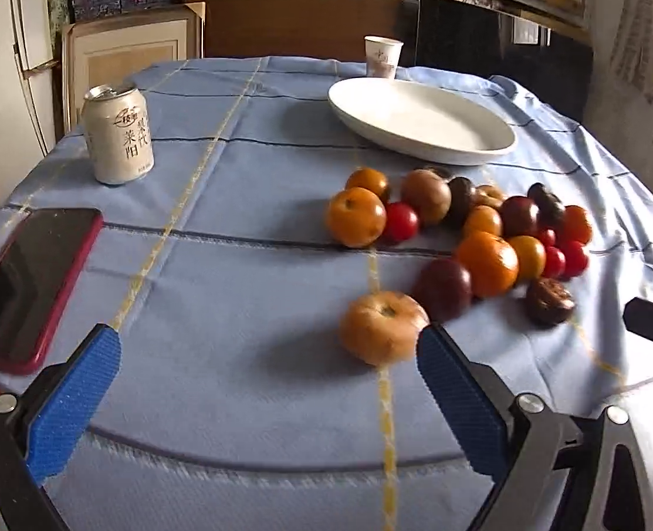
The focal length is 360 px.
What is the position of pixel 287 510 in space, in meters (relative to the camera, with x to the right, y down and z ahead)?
(-0.011, 0.104, 0.126)

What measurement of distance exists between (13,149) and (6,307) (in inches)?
52.06

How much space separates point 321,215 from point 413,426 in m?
0.182

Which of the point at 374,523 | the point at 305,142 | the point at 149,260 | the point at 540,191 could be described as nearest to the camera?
the point at 374,523

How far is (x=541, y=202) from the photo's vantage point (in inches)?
10.46

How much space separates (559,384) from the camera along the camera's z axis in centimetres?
17.9

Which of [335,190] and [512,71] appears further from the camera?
[512,71]

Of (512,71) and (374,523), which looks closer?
(374,523)

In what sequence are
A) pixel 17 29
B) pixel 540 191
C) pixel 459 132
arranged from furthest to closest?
pixel 17 29 → pixel 459 132 → pixel 540 191

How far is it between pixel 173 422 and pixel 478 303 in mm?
200

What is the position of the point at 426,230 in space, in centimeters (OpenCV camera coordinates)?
(8.4, -2.7, 29.1)

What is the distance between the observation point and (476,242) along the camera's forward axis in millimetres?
226

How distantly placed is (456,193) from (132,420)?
281mm

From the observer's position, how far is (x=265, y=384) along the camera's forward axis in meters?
0.178

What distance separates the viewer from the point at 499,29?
1.127 metres

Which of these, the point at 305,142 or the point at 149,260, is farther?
the point at 305,142

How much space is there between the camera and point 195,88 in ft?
1.653

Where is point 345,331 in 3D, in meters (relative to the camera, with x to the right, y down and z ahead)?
(0.010, 0.034, 0.183)

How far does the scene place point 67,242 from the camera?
22.1 centimetres

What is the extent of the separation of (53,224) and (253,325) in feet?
0.635

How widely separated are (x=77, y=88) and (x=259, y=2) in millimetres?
844

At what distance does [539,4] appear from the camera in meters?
1.119

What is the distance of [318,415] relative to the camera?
0.167 meters
